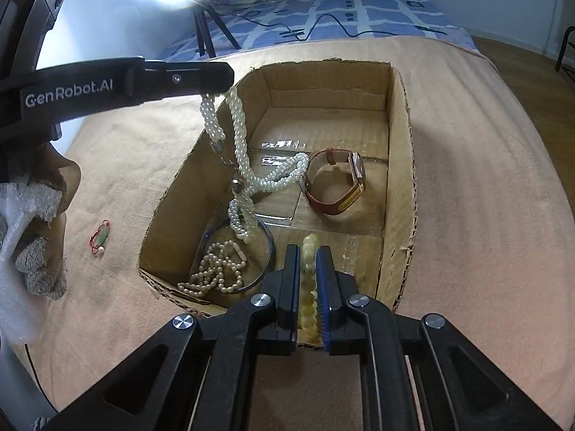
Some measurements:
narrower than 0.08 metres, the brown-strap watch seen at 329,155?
yep

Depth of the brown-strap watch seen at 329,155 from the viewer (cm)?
23.0 centimetres from the camera.

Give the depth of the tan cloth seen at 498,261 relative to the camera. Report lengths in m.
Roughly 0.155 metres from the viewpoint.

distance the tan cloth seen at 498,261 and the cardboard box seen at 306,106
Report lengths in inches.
Roughly 10.7 inches.

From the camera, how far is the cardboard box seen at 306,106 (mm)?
Somewhere near 302 millimetres.

